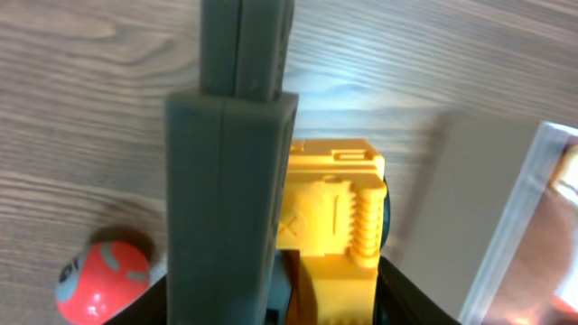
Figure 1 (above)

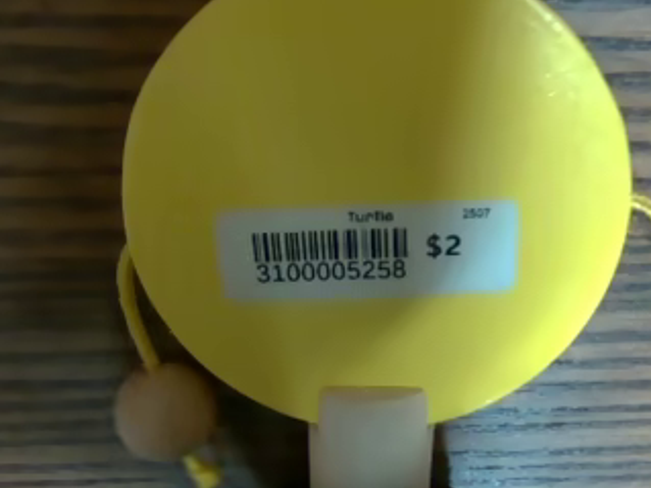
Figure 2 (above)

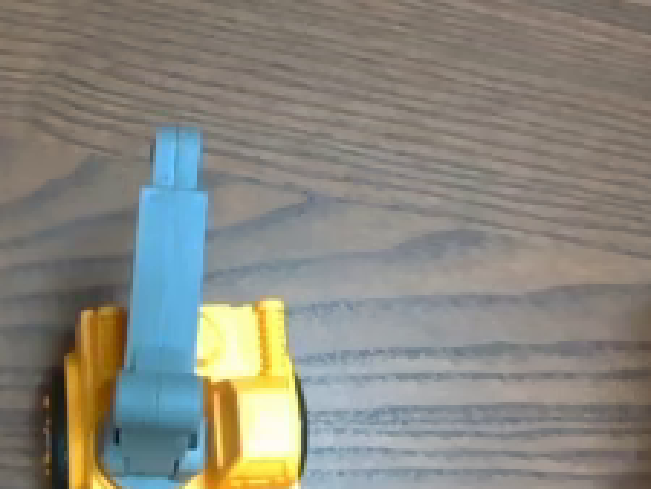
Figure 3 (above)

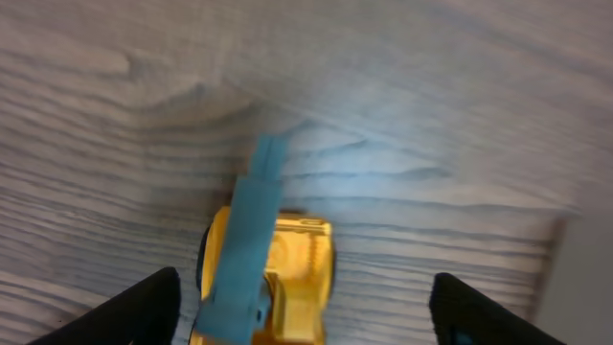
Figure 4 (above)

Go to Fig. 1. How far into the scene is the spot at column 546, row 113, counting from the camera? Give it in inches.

10.2 in

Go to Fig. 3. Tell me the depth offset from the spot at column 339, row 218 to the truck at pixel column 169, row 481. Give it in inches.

-3.7 in

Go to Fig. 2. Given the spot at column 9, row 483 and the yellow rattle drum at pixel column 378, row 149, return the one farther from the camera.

the spot at column 9, row 483

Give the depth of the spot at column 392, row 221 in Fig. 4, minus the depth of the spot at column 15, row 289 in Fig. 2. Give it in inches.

3.8 in

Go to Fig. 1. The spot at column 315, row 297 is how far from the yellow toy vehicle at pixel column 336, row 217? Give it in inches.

0.7 in

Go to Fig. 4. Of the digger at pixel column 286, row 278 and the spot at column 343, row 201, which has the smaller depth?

the digger at pixel column 286, row 278

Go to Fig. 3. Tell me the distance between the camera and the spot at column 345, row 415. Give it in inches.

10.5 in

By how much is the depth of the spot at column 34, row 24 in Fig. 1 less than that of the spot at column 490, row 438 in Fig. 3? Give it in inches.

2.9 in

